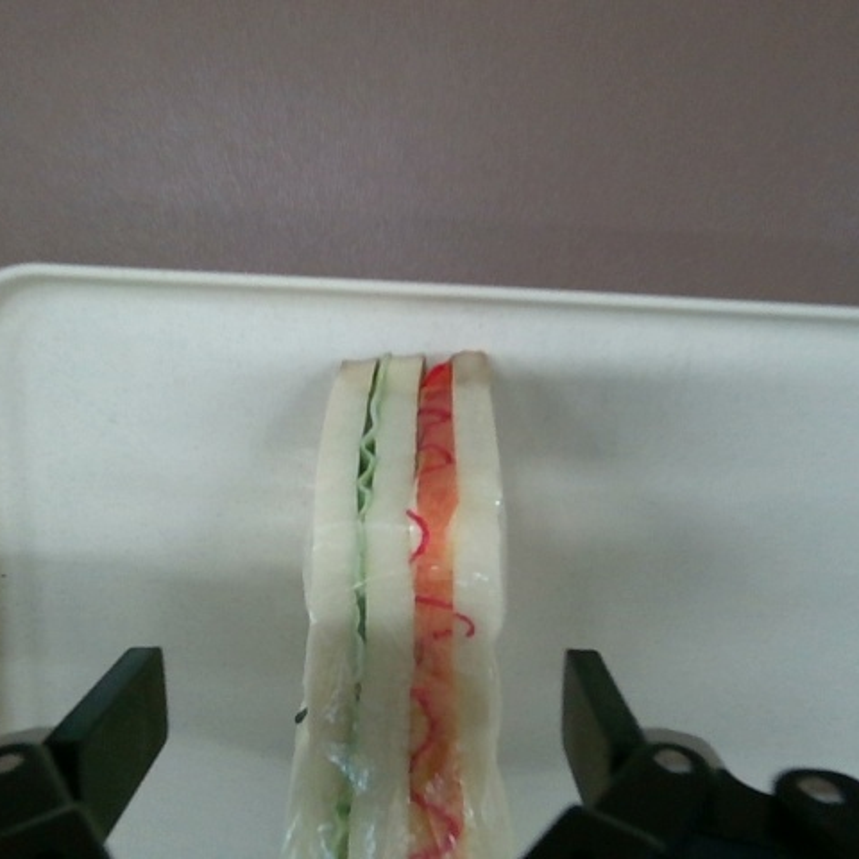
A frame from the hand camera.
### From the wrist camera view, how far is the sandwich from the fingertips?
I'd put it at 18 millimeters.

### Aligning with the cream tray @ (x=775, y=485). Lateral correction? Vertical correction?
That's 130 millimeters right and 26 millimeters up.

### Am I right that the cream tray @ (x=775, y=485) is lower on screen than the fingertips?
No.

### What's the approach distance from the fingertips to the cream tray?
70 millimeters ahead.

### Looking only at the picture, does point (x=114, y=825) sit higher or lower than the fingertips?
Point (x=114, y=825) is lower in the picture.

